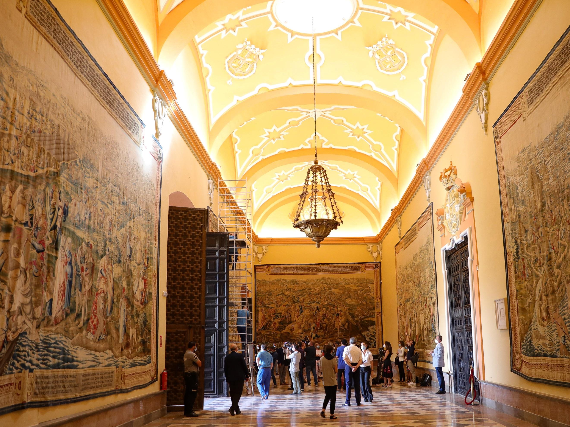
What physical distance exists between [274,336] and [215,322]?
1530 cm

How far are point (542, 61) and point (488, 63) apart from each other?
259 centimetres

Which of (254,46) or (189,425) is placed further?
(254,46)

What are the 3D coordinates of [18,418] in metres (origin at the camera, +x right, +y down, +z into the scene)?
(-2.72, 2.09, 5.61)

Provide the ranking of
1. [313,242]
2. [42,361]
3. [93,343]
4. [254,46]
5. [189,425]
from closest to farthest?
[42,361]
[93,343]
[189,425]
[254,46]
[313,242]

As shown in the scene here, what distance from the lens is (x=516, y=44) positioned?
9.26 metres

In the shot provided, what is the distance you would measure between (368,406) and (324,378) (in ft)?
7.50

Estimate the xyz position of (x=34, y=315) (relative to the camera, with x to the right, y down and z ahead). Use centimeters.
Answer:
(-271, 111, 598)

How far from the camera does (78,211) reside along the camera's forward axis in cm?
725

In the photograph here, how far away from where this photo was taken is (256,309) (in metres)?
28.8

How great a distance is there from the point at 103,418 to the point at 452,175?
942cm

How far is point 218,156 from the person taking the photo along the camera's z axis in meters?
19.3

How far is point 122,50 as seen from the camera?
369 inches

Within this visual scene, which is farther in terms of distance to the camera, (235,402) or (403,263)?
(403,263)

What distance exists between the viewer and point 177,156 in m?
13.0

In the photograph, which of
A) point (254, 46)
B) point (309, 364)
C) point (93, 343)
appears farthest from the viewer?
point (309, 364)

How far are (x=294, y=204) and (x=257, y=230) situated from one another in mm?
2555

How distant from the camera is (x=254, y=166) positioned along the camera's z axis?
22453 mm

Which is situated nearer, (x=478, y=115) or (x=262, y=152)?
(x=478, y=115)

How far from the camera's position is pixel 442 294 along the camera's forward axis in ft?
50.2

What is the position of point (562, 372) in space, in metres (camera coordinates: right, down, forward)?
(3.84, 2.20, 7.45)

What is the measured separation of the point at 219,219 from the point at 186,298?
675 cm

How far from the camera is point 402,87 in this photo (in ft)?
52.8
